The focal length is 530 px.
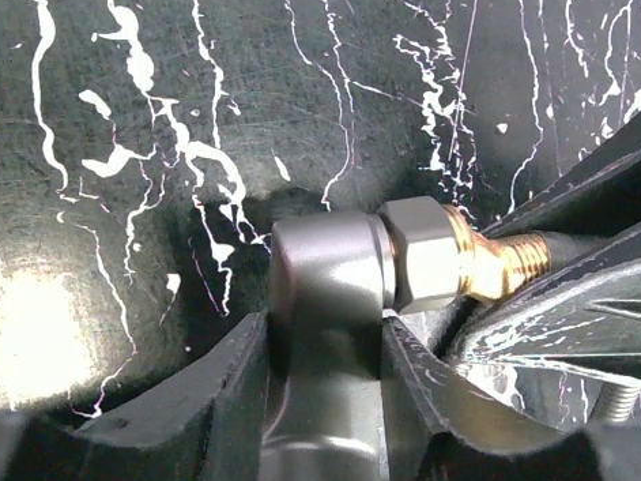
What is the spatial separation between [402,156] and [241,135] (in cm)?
6.7

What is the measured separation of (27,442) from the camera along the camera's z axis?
37mm

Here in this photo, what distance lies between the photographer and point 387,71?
21.7 cm

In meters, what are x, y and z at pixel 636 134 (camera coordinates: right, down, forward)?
(0.088, -0.030, 0.146)

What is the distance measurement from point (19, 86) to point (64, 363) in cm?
9.5

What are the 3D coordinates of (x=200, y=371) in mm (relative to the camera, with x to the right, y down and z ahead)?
(-23, 25, 102)

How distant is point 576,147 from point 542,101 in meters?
0.029

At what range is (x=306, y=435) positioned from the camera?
0.467ft

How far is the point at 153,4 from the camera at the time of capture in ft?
0.620

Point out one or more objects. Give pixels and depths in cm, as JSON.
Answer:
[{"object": "forked fitting", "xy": [629, 277], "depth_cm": 12.9}]

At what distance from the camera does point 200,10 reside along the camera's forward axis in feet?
0.636

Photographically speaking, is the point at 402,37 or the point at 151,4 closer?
the point at 151,4

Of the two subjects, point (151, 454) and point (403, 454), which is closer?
point (151, 454)

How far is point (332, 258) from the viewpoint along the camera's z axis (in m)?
0.126

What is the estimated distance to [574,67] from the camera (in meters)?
0.245

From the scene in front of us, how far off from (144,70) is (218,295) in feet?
0.279

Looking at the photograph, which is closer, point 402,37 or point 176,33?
point 176,33

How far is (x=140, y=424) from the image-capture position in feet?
0.246
